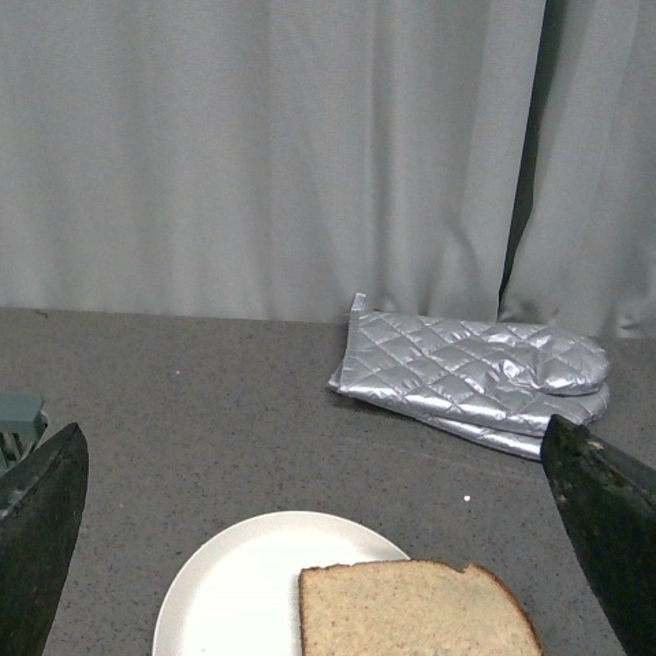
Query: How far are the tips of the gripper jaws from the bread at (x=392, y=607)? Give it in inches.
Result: That's about 11.4 inches.
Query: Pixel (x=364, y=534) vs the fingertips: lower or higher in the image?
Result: In the image, pixel (x=364, y=534) appears lower than the fingertips.
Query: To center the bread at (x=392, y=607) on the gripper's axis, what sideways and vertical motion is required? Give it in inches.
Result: Shift 2.9 inches to the right and 9.8 inches down.
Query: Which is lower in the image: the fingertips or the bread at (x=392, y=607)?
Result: The bread at (x=392, y=607) is lower in the image.
